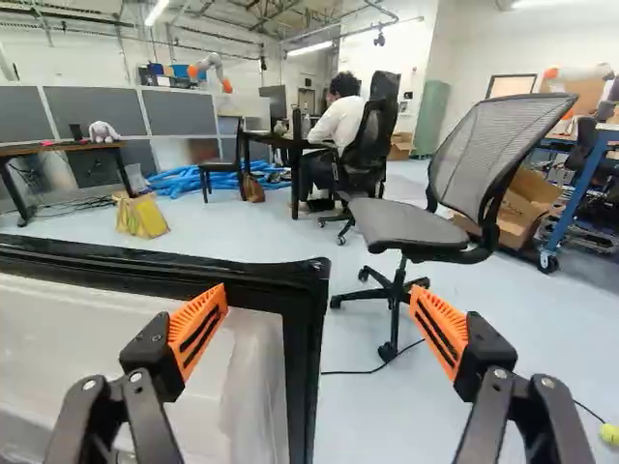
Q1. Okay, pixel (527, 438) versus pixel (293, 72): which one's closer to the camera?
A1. Pixel (527, 438) is nearer the lens.

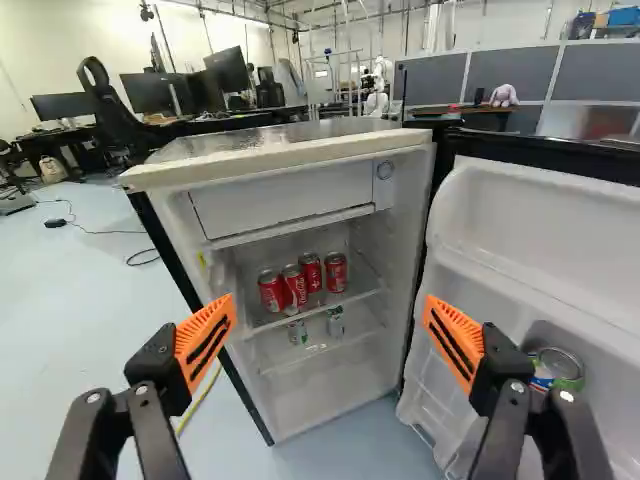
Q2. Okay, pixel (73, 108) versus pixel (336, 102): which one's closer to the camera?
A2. Pixel (73, 108) is nearer the lens.

